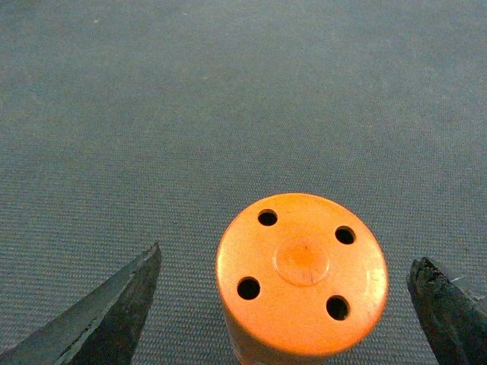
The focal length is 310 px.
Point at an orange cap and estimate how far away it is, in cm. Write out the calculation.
Location: (302, 274)
Endpoints: (217, 283), (386, 273)
Apparent span = sqrt((386 - 217)^2 + (283 - 273)^2) = 169 px
Actual span ≈ 4.2 cm
Depth = focal length * actual span / apparent span = 310 * 4.2 / 169 = 7.7 cm
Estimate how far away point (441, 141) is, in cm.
22.8
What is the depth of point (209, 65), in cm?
29.5
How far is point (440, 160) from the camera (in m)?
0.21
